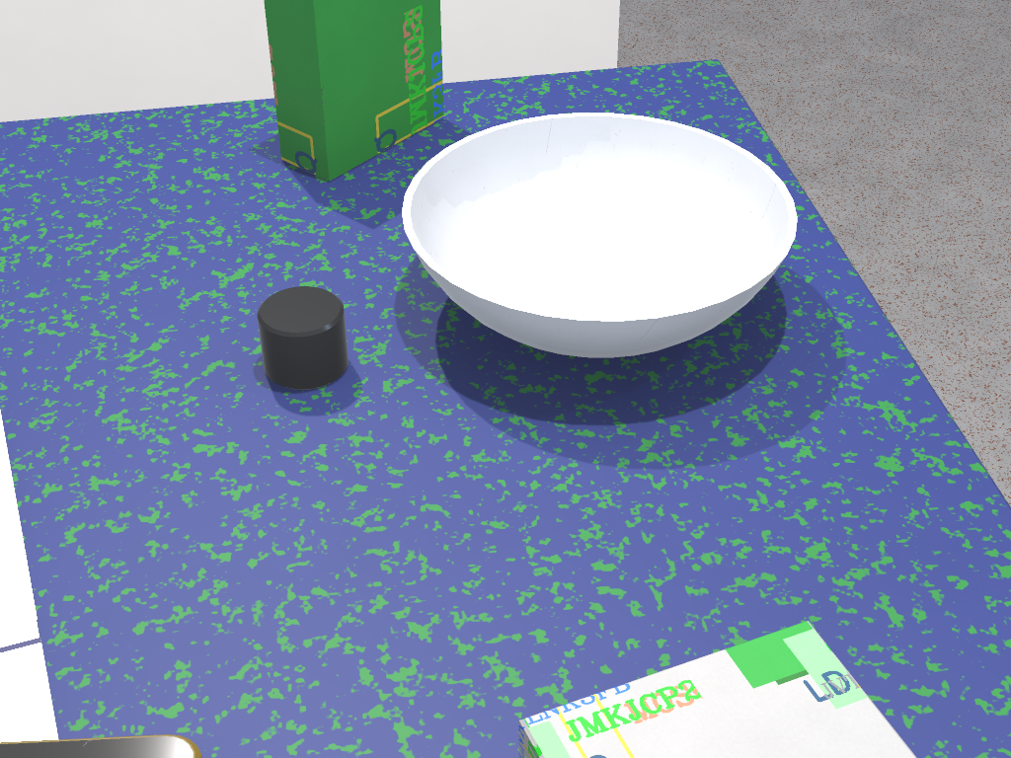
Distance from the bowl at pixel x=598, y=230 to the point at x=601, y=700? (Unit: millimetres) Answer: From the point at x=601, y=700 to the bowl at pixel x=598, y=230 it is 296 millimetres.
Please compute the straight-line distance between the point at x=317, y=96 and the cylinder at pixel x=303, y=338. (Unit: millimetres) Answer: A string stretched from the point at x=317, y=96 to the cylinder at pixel x=303, y=338 would measure 146 millimetres.
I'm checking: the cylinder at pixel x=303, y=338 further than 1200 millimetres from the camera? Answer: Nope
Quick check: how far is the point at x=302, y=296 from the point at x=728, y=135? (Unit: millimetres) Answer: The segment joining the point at x=302, y=296 and the point at x=728, y=135 has a length of 236 millimetres.
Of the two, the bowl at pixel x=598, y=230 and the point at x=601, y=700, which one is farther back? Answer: From the camera's viewpoint, the farther of the bowl at pixel x=598, y=230 and the point at x=601, y=700 is the bowl at pixel x=598, y=230.
